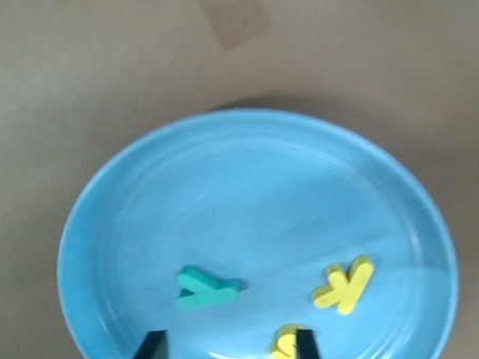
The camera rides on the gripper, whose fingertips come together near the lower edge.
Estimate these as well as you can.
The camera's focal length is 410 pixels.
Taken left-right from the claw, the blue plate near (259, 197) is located 0.01 metres right.
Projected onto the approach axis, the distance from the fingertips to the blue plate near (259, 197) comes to 0.04 metres.
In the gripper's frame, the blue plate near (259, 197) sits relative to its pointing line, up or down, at 0.06 metres up.
